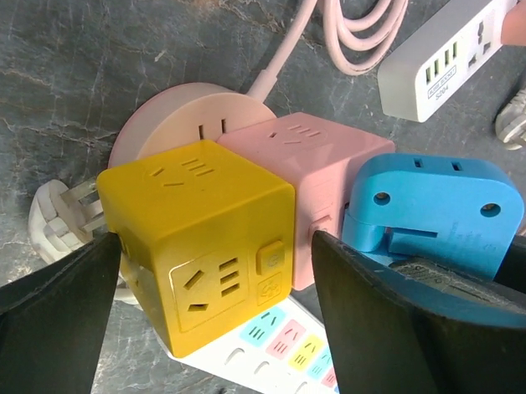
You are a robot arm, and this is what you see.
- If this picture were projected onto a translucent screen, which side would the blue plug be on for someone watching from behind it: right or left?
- Left
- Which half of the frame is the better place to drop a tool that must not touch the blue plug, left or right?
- Left
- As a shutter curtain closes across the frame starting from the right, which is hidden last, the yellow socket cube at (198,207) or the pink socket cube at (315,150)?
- The yellow socket cube
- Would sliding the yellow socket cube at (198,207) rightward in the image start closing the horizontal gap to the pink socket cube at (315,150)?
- Yes
